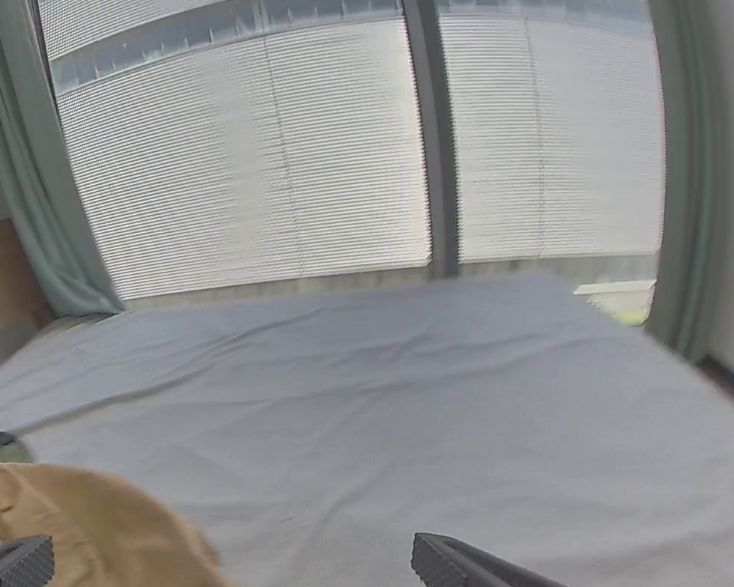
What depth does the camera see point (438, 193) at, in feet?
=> 4.6 ft.
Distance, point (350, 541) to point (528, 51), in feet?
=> 5.1 ft.
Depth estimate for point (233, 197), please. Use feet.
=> 4.4 ft.
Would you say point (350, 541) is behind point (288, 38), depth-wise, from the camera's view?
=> No.
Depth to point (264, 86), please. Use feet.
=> 4.2 ft.
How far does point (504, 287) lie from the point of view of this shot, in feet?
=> 4.2 ft.
